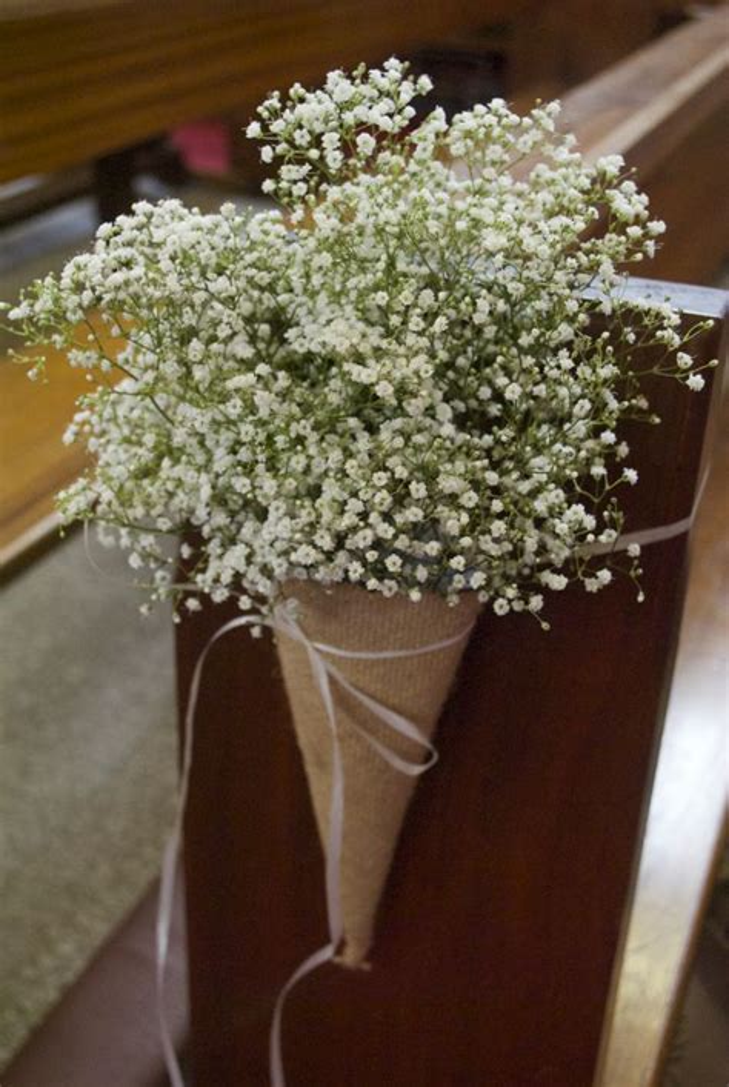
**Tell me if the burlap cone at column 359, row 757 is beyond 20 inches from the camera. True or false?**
true

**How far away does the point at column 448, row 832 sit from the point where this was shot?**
44.0 inches

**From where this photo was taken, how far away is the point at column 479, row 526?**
36.6 inches

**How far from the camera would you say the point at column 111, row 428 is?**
39.4 inches

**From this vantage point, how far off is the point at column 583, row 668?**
41.1 inches

